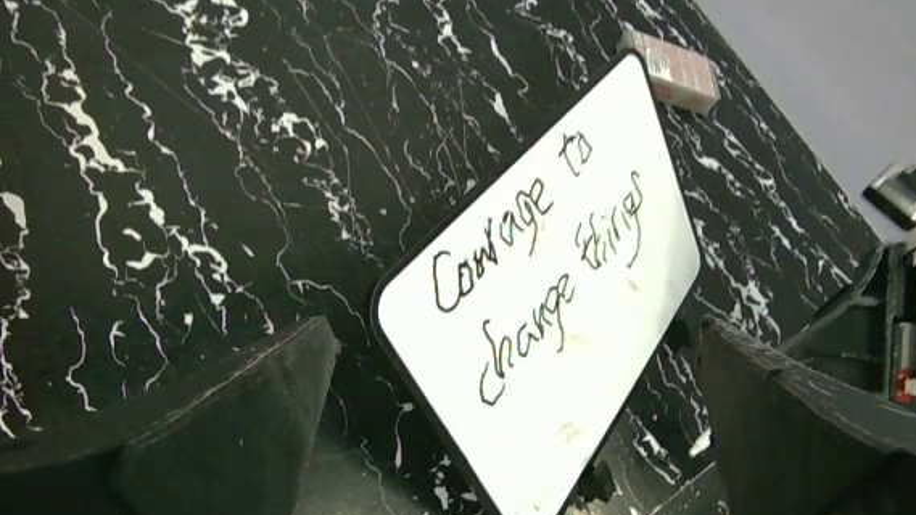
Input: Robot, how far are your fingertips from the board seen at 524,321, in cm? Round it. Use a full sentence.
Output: From the fingertips, the distance to the board seen at 524,321 comes to 22 centimetres.
